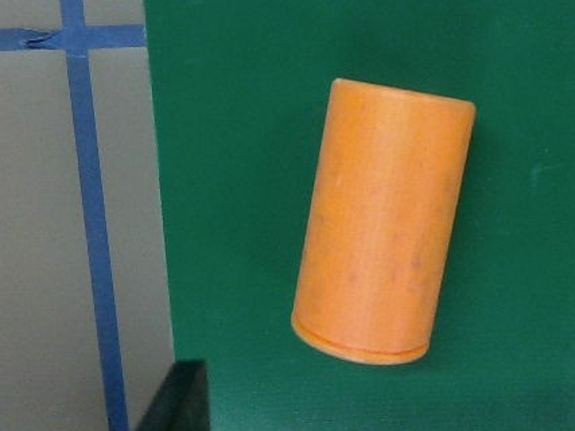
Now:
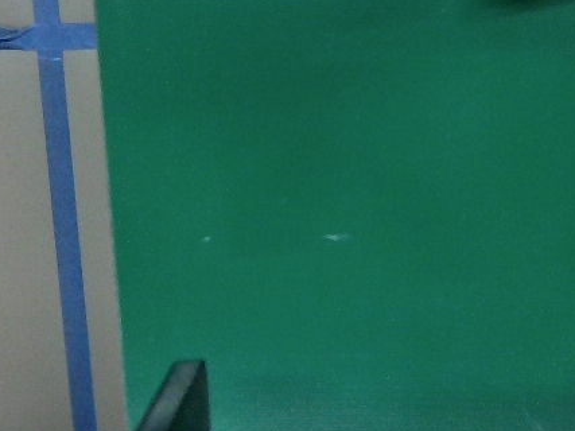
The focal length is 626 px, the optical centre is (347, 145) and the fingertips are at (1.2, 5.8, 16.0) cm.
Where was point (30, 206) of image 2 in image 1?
[61, 183]
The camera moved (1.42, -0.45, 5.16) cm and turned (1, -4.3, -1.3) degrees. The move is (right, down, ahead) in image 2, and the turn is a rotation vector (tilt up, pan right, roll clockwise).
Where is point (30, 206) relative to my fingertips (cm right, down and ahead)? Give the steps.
Same point in image 1: (61, 183)
Lens distortion: small
Without the rotation = (61, 183) rotated by (-1, 4.3, 1.3) degrees = (115, 187)
Parallax in x = 115 − 30 = 85 px
Pixels from centre = 115 − 347 = -232 px
Depth = (focal length × move right − pixels from centre × move ahead) ÷ parallax = (626 × 1.42 − (-232) × 5.16) ÷ 85 = (888.92 − (-1197.12)) ÷ 85 = 2086.04 ÷ 85 = 24.5 cm
Right of the camera = (x − centre x) × depth ÷ focal length = (30 − 347) × 24.5 ÷ 626 = -12.4 cm
Down from the camera = (y − centre y) × depth ÷ focal length = (206 − 145) × 24.5 ÷ 626 = 2.4 cm
Offset = (right, down, depth) − fingertips = (-12.4, 2.4, 24.5) − (1.2, 5.8, 16.0) = (-13.6, -3.4, 8.5) cm
Between the fingers? no
